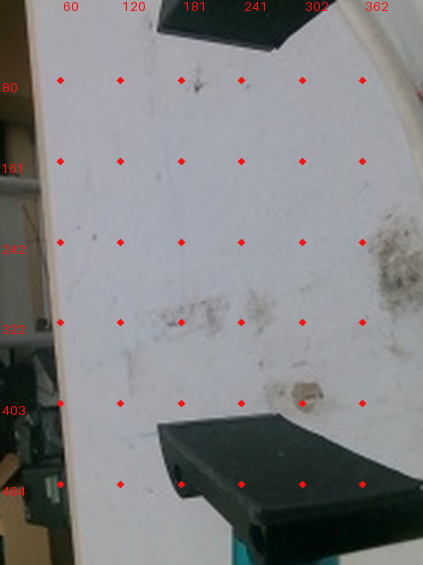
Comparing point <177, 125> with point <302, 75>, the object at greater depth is point <177, 125>.
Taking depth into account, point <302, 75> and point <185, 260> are 0.115 m apart.
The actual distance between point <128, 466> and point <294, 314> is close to 0.189 m.
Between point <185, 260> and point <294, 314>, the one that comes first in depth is point <294, 314>.
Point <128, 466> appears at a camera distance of 0.351 m.
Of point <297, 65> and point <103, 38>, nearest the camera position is point <297, 65>.
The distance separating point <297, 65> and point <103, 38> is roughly 0.220 m.
